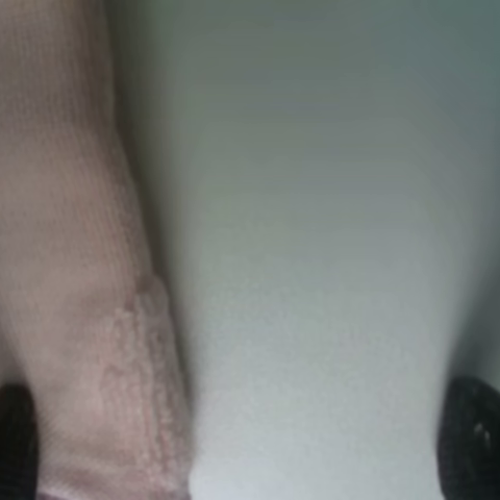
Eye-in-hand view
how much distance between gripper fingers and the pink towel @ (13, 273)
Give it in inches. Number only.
1.9
